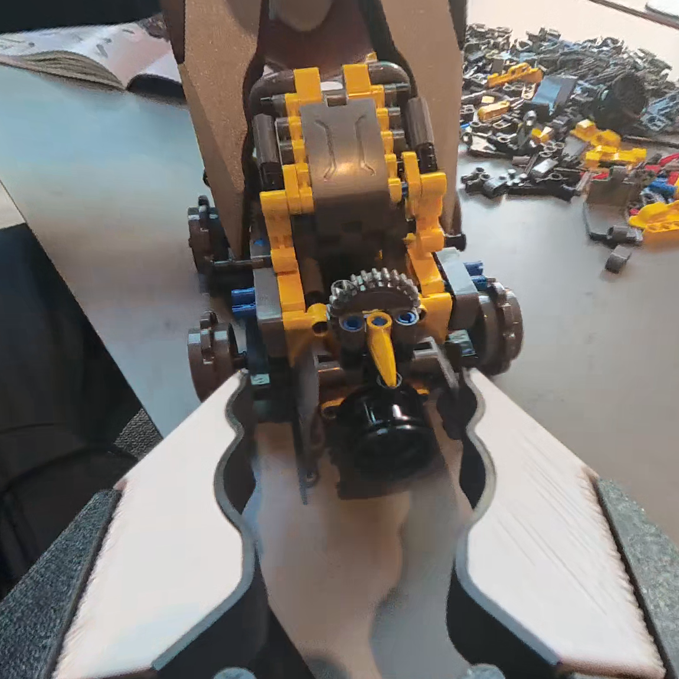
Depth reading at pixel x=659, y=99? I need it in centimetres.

36.7 centimeters

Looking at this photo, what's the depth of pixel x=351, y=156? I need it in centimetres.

15.7 centimeters

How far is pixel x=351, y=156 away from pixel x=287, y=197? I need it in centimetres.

2.3 centimeters

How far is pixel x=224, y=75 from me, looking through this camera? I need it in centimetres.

18.2 centimeters

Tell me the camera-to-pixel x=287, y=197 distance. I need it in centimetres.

15.4 centimeters

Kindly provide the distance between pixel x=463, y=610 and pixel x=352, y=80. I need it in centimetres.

16.1 centimeters

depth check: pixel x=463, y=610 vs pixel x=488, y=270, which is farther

Pixel x=488, y=270

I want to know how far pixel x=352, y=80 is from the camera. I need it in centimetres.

17.0 centimeters

